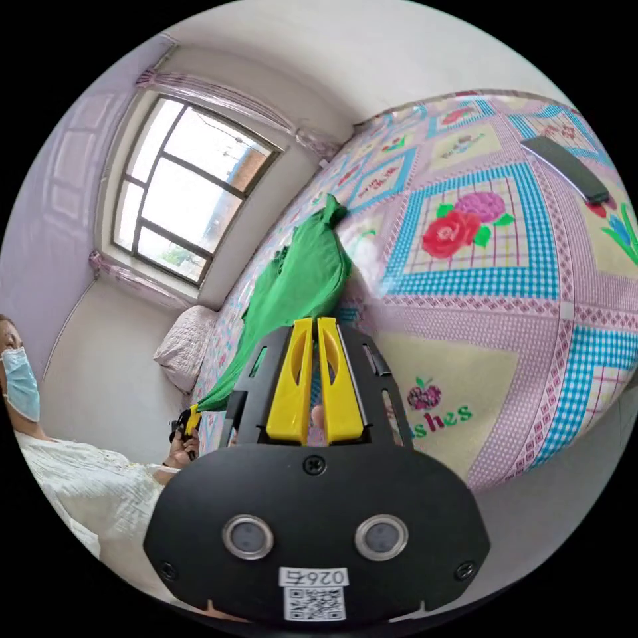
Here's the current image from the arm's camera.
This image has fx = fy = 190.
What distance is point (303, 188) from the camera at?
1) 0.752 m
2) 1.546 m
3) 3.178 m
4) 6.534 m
2
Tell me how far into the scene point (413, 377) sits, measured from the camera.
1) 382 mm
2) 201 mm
2
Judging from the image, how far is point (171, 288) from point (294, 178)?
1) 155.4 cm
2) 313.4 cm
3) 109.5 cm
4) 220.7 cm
4
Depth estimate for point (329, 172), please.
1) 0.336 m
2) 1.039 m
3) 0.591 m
2
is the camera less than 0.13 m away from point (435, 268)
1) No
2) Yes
1
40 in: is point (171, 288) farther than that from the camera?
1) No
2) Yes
2
